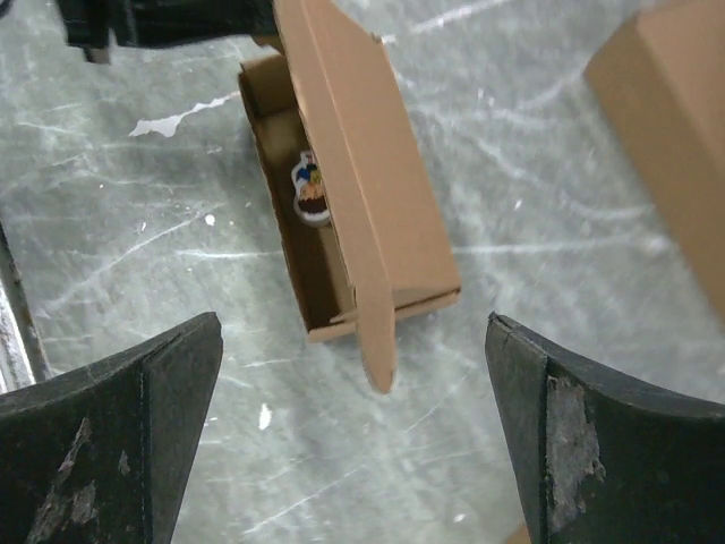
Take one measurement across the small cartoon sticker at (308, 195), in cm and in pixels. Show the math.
True size ≈ 4.8 cm
Opposite edges: (300, 158), (315, 225)
Size in pixels = √((315 − 300)² + (225 − 158)²) = 69 px
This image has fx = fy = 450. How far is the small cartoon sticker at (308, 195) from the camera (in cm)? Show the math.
Distance from the camera = focal length × true size / size in pixels = 450 × 4.8 / 69 = 31.3 cm
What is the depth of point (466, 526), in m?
0.295
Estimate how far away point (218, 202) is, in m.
0.320
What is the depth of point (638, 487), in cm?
6.9
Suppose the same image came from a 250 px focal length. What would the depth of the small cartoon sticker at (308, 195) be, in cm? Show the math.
Distance from the camera = focal length × true size / size in pixels = 250 × 4.8 / 69 = 17.4 cm
